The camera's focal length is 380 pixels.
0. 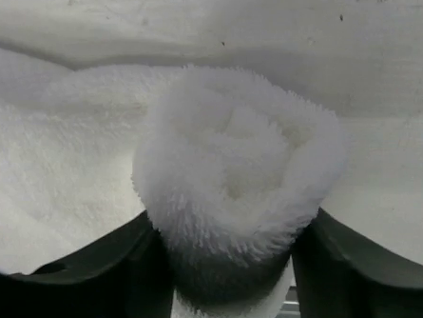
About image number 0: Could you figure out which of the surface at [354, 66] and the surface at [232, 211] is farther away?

The surface at [354, 66]

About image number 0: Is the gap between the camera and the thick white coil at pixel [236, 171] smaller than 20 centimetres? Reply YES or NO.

YES

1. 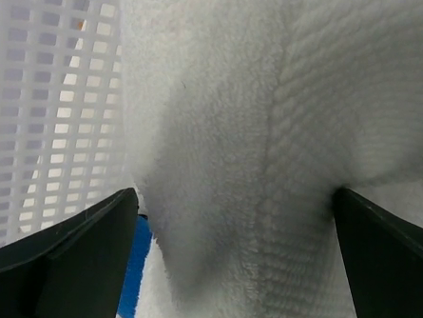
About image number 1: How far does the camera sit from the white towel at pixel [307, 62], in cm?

Around 11.3 centimetres

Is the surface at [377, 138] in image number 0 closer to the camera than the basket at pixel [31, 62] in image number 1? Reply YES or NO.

YES

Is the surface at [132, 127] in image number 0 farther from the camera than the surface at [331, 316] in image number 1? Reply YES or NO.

YES

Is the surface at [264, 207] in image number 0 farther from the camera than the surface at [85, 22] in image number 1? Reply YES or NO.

NO

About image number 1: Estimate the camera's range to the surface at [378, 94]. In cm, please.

Around 12.5 centimetres

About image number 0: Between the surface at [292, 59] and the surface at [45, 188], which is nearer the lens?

The surface at [292, 59]

